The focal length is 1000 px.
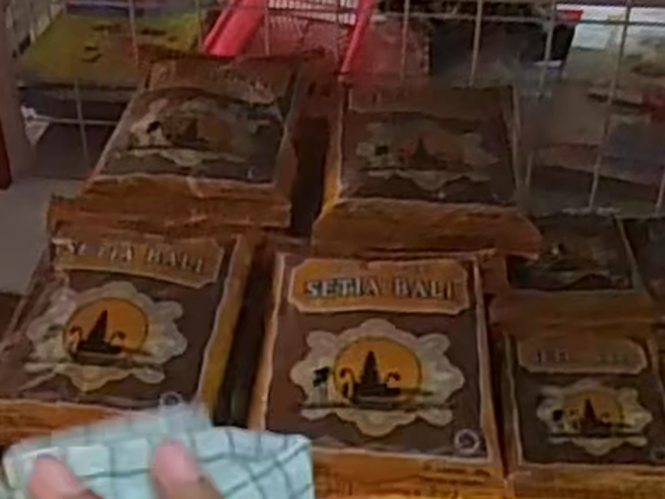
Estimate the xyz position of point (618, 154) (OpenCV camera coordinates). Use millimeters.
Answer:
(241, -80, 859)

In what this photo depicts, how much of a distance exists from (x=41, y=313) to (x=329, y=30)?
54.7cm

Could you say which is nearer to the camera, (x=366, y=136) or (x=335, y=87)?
(x=366, y=136)

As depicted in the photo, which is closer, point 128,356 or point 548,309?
point 128,356

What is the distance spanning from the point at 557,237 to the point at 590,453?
162 millimetres

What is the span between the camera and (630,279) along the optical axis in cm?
62.4

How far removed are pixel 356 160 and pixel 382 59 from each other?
0.351 meters

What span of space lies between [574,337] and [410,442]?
0.450 feet

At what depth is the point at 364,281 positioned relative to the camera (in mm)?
575

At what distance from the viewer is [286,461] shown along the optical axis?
0.322 metres

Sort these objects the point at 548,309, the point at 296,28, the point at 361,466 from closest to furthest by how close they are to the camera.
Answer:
the point at 361,466
the point at 548,309
the point at 296,28

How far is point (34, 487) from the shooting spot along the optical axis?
0.263 meters

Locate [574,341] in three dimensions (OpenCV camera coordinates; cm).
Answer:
(13.9, 5.2, 58.4)

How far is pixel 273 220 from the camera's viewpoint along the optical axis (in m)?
0.616

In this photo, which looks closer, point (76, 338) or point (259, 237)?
point (76, 338)

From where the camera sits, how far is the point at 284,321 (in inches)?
22.11

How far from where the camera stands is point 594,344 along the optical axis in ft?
1.911

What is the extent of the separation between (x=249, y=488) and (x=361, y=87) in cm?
44.4

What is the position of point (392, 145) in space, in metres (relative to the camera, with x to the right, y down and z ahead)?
(0.038, -0.067, 0.641)

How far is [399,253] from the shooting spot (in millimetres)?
591

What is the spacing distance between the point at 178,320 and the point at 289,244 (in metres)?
0.099

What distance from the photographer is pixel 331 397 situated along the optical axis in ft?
1.705

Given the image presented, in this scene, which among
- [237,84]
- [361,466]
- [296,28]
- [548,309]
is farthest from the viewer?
[296,28]
